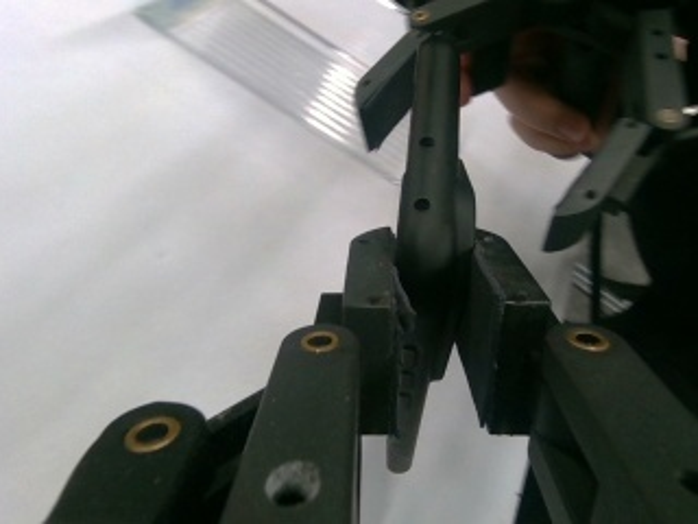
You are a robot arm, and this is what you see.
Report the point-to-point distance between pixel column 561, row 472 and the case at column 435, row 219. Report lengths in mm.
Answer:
Straight line: 51 mm.
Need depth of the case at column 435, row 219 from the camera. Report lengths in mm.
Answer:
It's about 96 mm away.
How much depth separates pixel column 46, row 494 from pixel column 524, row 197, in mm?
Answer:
Something like 212 mm.
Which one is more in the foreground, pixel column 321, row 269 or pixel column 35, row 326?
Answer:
Looks like pixel column 35, row 326.
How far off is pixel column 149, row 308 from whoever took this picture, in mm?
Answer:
Looks like 257 mm.
